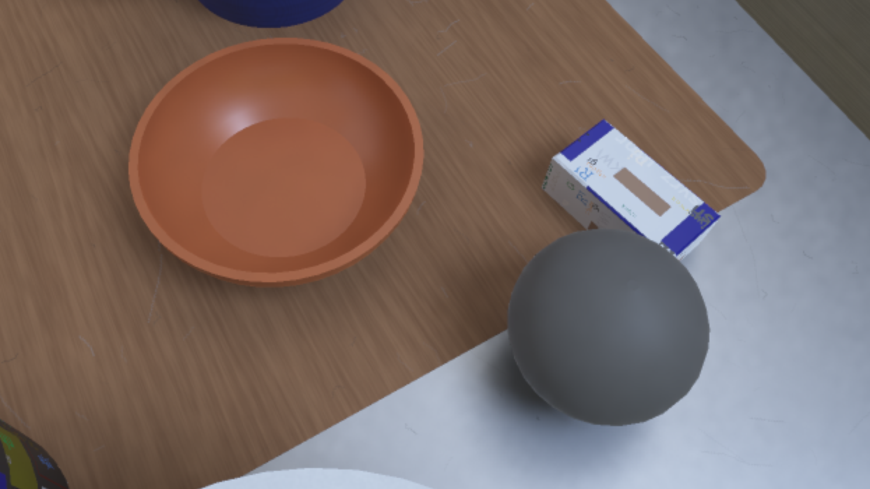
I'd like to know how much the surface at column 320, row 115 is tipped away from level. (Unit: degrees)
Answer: around 35 degrees
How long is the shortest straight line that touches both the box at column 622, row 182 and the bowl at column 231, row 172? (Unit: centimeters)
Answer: around 4.6 cm
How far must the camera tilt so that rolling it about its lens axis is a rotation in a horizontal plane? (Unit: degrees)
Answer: around 27 degrees
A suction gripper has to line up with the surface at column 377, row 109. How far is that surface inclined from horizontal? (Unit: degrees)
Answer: around 55 degrees
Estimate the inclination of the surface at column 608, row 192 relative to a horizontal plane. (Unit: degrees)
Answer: around 1 degree
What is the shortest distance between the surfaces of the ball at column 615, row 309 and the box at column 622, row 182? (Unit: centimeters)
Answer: around 0.9 cm
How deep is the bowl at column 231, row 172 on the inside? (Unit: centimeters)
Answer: around 2.3 cm
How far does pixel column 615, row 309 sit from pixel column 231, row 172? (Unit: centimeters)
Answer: around 14.6 cm
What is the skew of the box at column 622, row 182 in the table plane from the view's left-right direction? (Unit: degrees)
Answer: around 48 degrees
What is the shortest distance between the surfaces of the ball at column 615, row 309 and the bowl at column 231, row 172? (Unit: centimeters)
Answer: around 4.1 cm
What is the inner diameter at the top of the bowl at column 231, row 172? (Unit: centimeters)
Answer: around 9.3 cm
